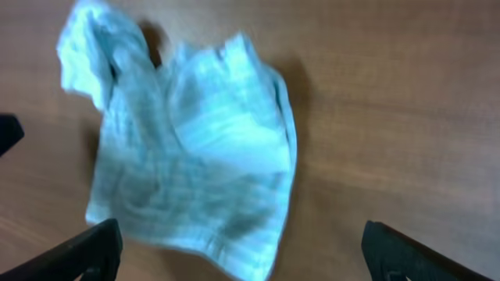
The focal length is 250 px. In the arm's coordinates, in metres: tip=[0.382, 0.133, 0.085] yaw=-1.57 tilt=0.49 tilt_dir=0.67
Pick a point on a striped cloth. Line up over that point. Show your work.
Striped cloth: at (195, 172)
Where the gripper would land: (287, 182)
Gap right in the picture: about -0.074 m
Gap up in the picture: about 0.002 m
Picture right, in the arm's axes = (cos(yaw), sin(yaw)) = (cos(-1.57), sin(-1.57)) = (0.001, -1.000)
Picture up, in the arm's axes = (-sin(yaw), cos(yaw)) = (1.000, 0.001)
Move = gap right * picture right + gap up * picture up = -0.074 * (0.001, -1.000) + 0.002 * (1.000, 0.001) = (0.002, 0.074) m
New position = tip + move = (0.382, 0.133) + (0.002, 0.074) = (0.384, 0.207) m
Distance to move = sqrt(0.002^2 + 0.074^2) = 0.074 m
Already lined up (within 0.02 m)? 0.074 >= 0.02, so no
